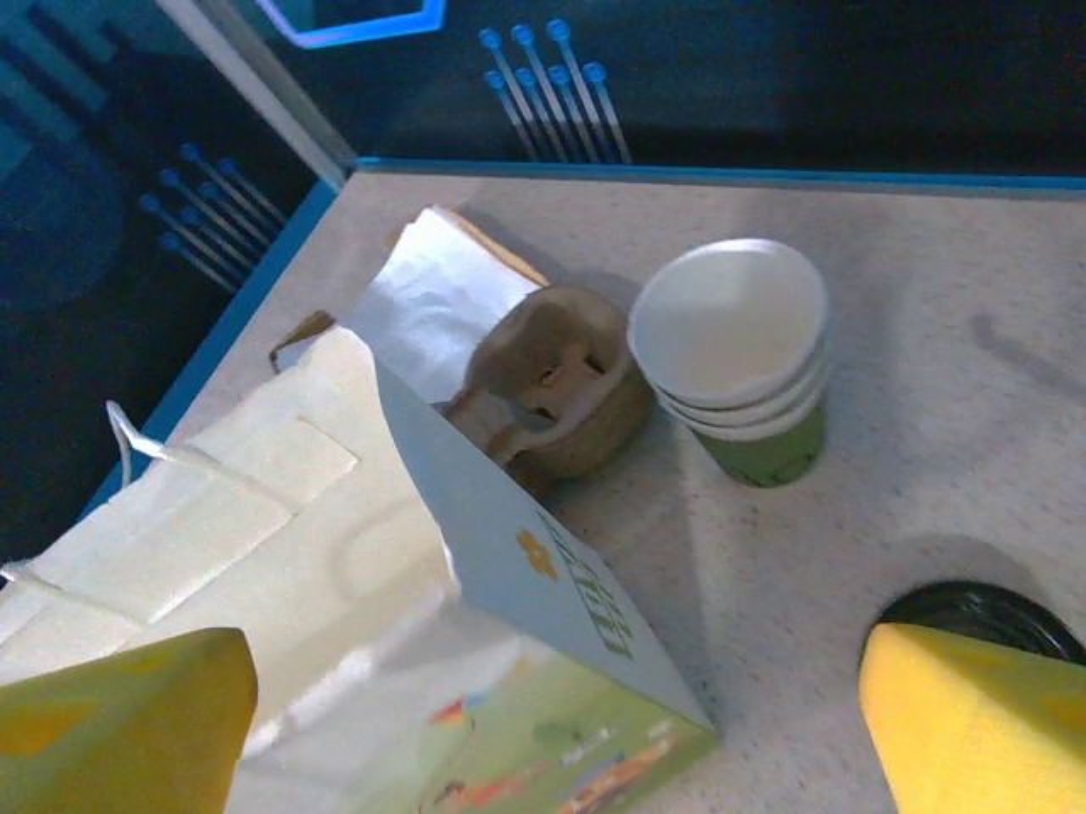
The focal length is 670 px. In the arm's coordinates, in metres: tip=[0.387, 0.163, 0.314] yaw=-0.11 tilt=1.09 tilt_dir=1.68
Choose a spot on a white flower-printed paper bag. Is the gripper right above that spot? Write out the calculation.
White flower-printed paper bag: pixel (341, 562)
Where the gripper would land: (799, 794)
Error right in the image ≈ -0.138 m
Error up in the image ≈ 0.075 m
Image right, in the arm's axes = (cos(yaw), sin(yaw)) = (cos(-0.11), sin(-0.11)) = (0.994, -0.110)
Image up, in the arm's axes = (-sin(yaw), cos(yaw)) = (0.110, 0.994)
Move = error right · image right + error up · image up = -0.138 · (0.994, -0.110) + 0.075 · (0.110, 0.994) = (-0.129, 0.090) m
Target = tip + move = (0.387, 0.163) + (-0.129, 0.090) = (0.258, 0.253) m
Length of the move = √((-0.129)² + 0.090²) = 0.157 m
Lined up (within 0.02 m)? 0.157 ≥ 0.02, so no
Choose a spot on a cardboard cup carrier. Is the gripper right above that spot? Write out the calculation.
Cardboard cup carrier: pixel (552, 382)
Where the gripper would land: (799, 794)
Error right in the image ≈ -0.105 m
Error up in the image ≈ 0.247 m
Image right, in the arm's axes = (cos(yaw), sin(yaw)) = (cos(-0.11), sin(-0.11)) = (0.994, -0.110)
Image up, in the arm's axes = (-sin(yaw), cos(yaw)) = (0.110, 0.994)
Move = error right · image right + error up · image up = -0.105 · (0.994, -0.110) + 0.247 · (0.110, 0.994) = (-0.077, 0.257) m
Target = tip + move = (0.387, 0.163) + (-0.077, 0.257) = (0.310, 0.420) m
Length of the move = √((-0.077)² + 0.257²) = 0.268 m
Lined up (within 0.02 m)? 0.268 ≥ 0.02, so no
